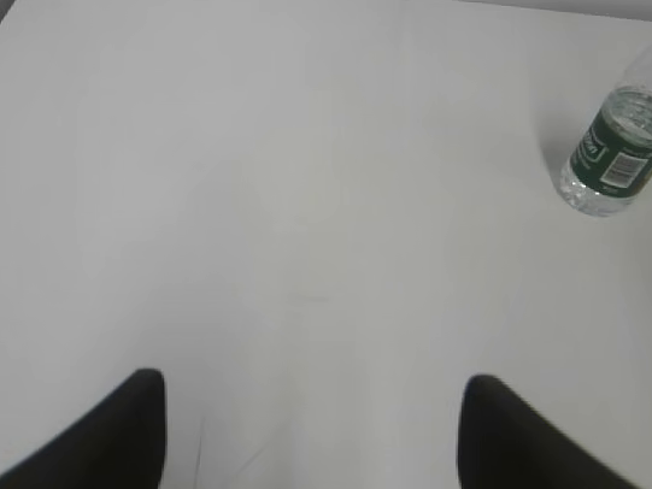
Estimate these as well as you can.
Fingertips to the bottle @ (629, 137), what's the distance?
38.4 cm, roughly.

